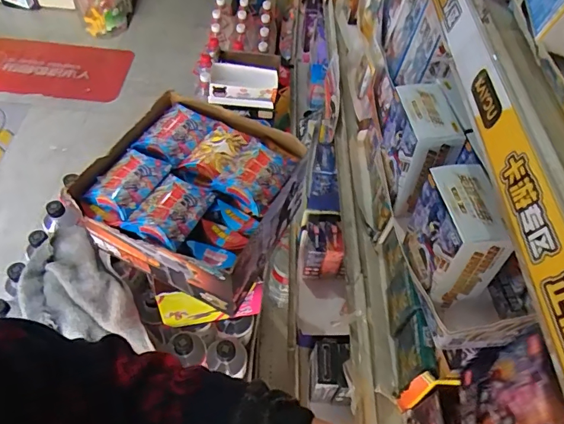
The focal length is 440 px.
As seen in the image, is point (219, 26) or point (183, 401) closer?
point (183, 401)

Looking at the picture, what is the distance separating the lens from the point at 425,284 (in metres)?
0.363

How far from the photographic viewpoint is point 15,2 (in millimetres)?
2128

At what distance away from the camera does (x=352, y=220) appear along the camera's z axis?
69.1 cm

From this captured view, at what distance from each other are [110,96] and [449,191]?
2130 mm

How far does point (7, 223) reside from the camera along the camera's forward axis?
1.492 m

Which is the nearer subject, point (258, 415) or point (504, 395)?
point (258, 415)

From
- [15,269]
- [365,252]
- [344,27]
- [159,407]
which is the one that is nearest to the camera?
[159,407]

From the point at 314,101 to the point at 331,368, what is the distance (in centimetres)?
75.5

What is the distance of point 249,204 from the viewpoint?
0.567m

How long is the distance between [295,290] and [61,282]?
0.442 m

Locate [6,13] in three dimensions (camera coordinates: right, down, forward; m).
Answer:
(-1.314, -0.942, 2.110)

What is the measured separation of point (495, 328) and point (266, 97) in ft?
2.997

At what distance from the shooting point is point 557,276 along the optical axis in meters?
0.205

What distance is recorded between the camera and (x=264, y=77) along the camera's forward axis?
44.58 inches

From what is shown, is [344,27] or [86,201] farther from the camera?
[344,27]

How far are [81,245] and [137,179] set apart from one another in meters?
0.277

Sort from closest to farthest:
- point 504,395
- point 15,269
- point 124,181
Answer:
point 504,395
point 124,181
point 15,269

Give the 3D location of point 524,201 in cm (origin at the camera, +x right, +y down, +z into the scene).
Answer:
(12.8, -0.5, 23.4)

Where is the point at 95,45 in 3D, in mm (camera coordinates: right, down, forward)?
(-909, -812, 2162)

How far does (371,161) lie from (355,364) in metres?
0.336

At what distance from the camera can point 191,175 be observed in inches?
23.89

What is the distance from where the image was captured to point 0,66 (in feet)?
6.458
